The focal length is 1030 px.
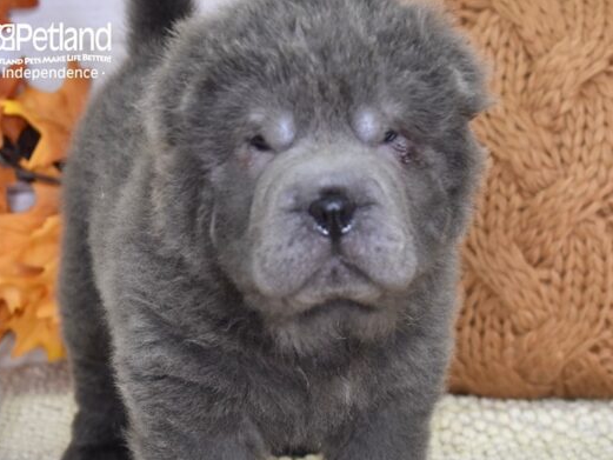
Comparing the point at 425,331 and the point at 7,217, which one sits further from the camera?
the point at 7,217

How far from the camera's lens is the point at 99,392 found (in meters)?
1.87

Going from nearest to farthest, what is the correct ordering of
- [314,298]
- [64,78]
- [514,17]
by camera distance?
[314,298] < [514,17] < [64,78]

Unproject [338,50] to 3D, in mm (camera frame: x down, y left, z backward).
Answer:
(-219, -39, -1248)

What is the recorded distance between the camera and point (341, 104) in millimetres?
1247

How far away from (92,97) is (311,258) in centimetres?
90

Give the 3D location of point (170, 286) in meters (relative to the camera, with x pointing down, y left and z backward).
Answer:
(0.07, 0.18, -1.33)

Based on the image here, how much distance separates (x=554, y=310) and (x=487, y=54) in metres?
0.50

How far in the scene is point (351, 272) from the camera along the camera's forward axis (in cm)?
119

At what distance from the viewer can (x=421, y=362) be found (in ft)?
4.53

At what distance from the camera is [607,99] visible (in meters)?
1.91

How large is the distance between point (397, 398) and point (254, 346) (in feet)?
0.72

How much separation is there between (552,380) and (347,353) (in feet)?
2.68

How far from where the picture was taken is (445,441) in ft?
6.16

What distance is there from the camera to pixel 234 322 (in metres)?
1.31

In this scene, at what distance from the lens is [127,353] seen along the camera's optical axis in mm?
1373

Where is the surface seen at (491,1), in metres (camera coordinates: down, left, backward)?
(-0.43, -0.35, -1.94)

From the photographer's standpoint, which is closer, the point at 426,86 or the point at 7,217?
the point at 426,86

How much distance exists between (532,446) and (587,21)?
79 cm

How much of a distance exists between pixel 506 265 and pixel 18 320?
1.09 metres

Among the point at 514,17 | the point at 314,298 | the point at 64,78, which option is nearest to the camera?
the point at 314,298

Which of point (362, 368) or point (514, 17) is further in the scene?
point (514, 17)

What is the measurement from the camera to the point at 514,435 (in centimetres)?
190
